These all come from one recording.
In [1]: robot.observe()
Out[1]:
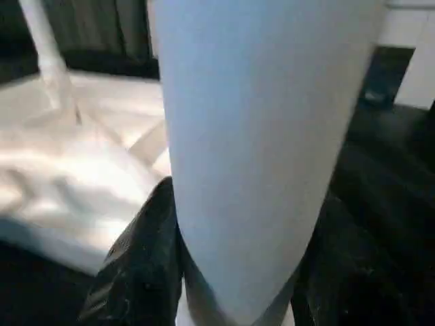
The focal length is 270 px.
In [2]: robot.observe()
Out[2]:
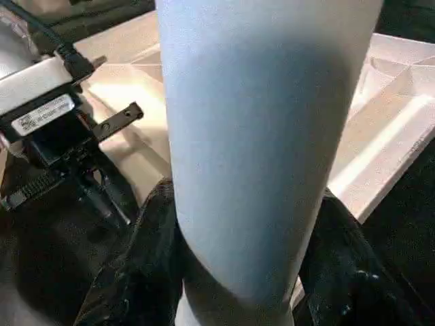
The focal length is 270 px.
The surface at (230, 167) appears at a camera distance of 2.2 inches.
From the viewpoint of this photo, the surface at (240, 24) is 1.7 inches away.
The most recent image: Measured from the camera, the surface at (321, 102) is 2.0 inches away.
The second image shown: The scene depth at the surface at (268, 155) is 2.1 inches.
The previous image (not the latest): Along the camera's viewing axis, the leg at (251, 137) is 2.1 inches out.
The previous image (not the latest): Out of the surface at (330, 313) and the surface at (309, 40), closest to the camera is the surface at (309, 40).
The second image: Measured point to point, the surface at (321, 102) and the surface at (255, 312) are 2.3 inches apart.
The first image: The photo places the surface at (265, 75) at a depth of 1.8 inches.
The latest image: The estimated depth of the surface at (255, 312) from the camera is 2.9 inches.
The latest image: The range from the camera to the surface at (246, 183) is 2.2 inches.
